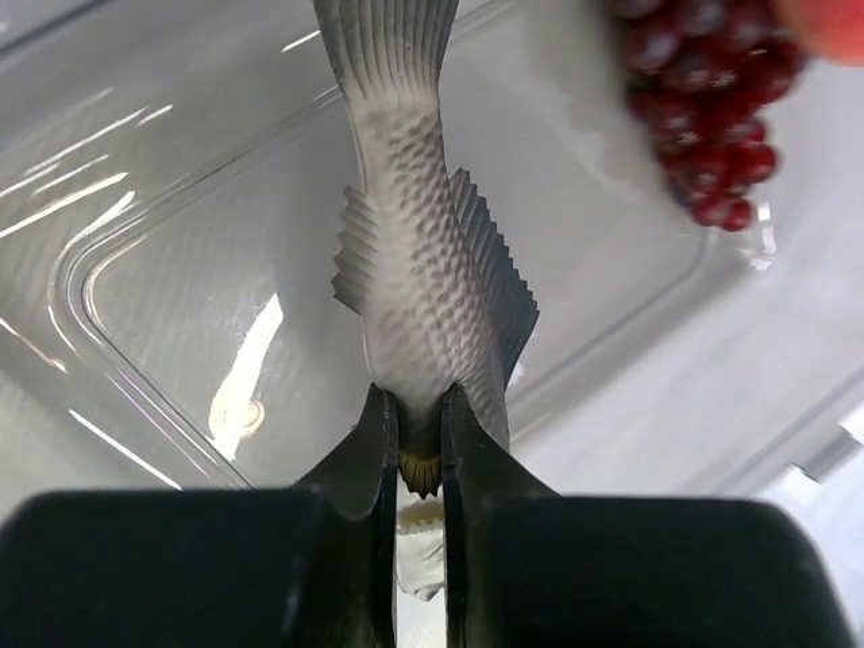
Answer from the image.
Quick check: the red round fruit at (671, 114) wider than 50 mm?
nope
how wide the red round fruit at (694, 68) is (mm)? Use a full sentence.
The real width of the red round fruit at (694, 68) is roughly 19 mm.
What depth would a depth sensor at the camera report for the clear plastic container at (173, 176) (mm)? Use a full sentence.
Seen from the camera, the clear plastic container at (173, 176) lies at a depth of 194 mm.
